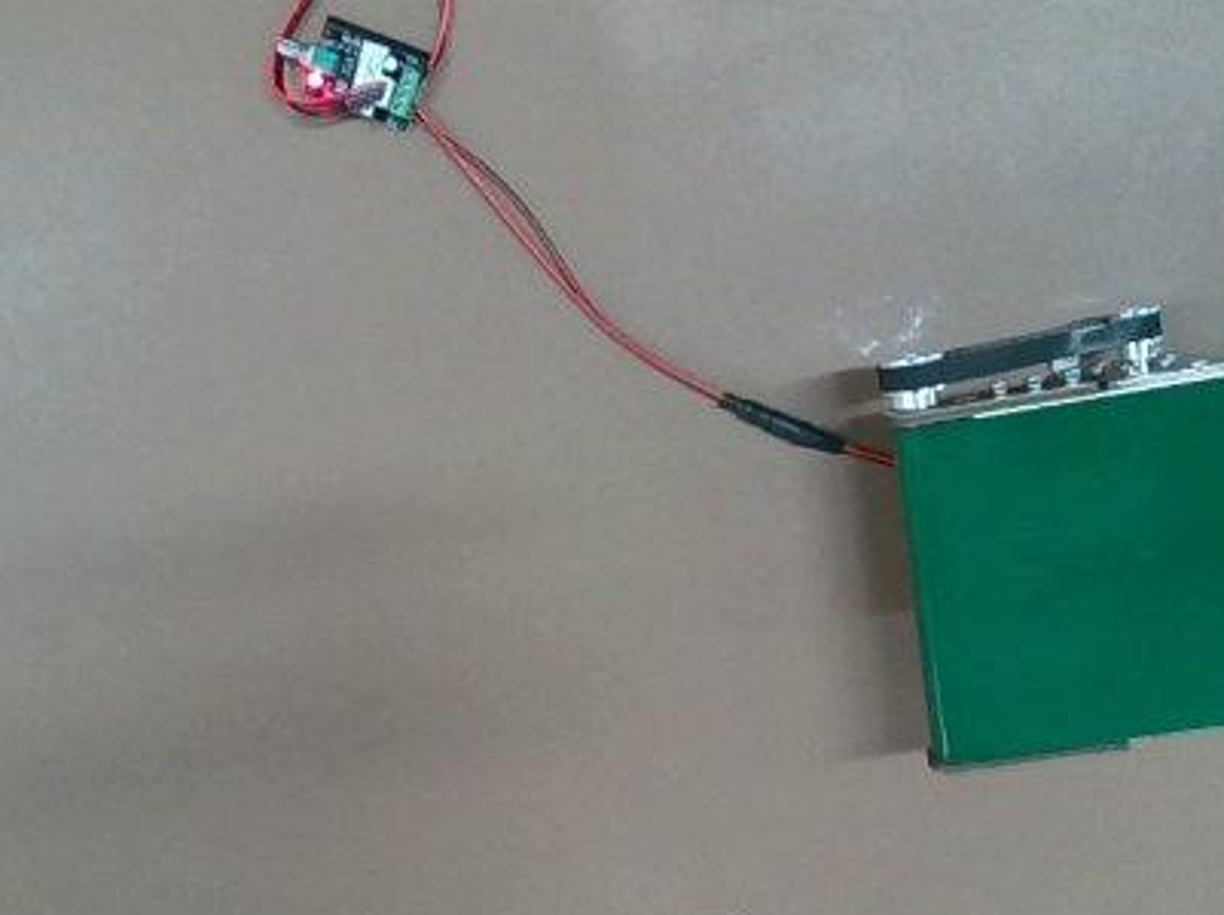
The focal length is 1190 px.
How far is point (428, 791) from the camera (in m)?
0.60
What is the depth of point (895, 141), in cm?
51.8
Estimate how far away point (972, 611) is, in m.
0.49
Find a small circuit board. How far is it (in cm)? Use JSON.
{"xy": [352, 59], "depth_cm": 52.0}
